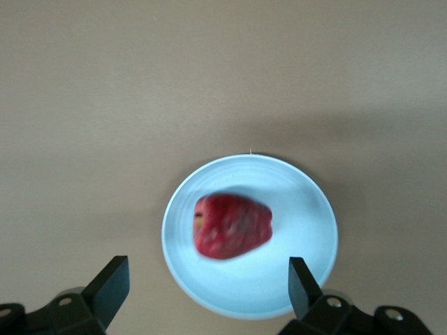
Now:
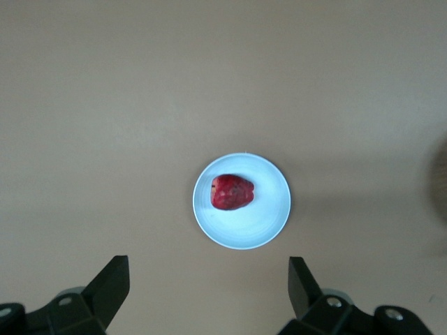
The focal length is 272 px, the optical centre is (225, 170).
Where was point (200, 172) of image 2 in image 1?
[173, 188]
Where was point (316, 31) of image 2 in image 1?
out of view
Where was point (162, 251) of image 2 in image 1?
[124, 315]
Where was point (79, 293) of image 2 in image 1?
on the gripper
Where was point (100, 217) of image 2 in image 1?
[20, 266]
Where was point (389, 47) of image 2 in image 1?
out of view
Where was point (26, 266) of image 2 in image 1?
out of view
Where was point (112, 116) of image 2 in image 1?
[13, 99]
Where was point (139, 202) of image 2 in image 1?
[77, 241]
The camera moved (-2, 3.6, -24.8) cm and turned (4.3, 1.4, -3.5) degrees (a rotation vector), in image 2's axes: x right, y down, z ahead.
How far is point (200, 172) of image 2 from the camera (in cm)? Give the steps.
In image 1: (173, 188)
Lens distortion: small
Corrected for the turn = (173, 188) rotated by (-4.3, -1.4, 3.5) degrees = (164, 205)
Disparity in x = 164 - 200 = -36 px
Pixels from centre = 164 - 225 = -61 px
Depth = (focal length * move right - pixels from centre * move ahead) / disparity = (272 * (-2) - (-61) * (-24.8)) / (-36) = (-544 - 1512.8) / (-36) = -2056.8 / (-36) = 57.1 cm
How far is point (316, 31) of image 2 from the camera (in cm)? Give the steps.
In image 1: out of view, so can't triangulate
Estimated depth ~ 53.2 cm
